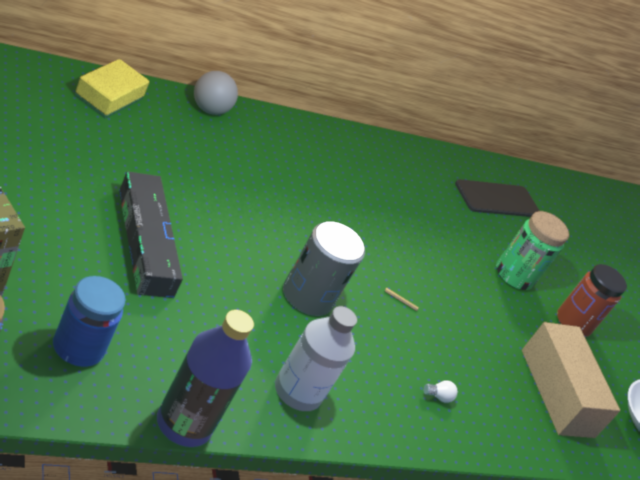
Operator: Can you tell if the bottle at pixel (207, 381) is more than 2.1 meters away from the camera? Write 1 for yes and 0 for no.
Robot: 0
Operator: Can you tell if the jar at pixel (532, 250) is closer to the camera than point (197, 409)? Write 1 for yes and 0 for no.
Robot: 0
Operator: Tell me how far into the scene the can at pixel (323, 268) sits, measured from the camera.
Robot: 1.42 meters
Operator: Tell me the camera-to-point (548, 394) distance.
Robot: 1.54 meters
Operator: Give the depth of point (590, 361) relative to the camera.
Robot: 1.55 meters
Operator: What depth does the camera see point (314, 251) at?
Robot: 1.42 meters
